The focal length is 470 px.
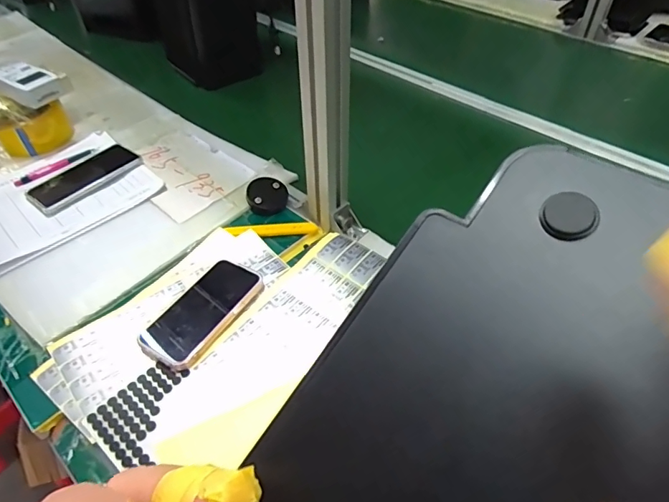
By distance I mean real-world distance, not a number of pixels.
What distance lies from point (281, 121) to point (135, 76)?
331 mm

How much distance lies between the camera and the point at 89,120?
2.851ft

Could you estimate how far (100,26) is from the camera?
4.026ft

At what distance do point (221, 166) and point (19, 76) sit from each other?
1.142ft

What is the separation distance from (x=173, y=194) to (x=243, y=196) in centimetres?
10.9

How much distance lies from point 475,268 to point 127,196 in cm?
68.8

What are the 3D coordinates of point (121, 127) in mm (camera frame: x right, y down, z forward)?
(-384, -223, 850)

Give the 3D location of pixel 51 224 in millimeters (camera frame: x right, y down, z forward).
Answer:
(-402, -38, 669)

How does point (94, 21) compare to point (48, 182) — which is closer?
point (48, 182)

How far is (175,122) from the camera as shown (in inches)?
33.26

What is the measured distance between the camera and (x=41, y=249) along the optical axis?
626 mm

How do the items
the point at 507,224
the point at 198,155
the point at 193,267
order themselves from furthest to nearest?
the point at 198,155 → the point at 193,267 → the point at 507,224

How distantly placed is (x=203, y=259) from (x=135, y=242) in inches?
4.06

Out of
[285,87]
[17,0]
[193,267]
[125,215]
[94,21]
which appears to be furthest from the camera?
[17,0]

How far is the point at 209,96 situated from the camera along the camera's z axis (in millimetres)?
1042

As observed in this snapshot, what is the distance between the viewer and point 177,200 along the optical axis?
69.7cm

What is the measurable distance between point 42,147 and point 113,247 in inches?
11.89

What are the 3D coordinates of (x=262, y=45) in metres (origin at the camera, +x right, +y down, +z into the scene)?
(-0.161, -0.462, 1.061)

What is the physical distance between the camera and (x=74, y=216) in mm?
672

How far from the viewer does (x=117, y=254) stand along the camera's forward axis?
634 mm

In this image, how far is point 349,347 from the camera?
0.350 ft

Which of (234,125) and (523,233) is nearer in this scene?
(523,233)

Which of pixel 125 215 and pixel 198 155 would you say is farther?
pixel 198 155
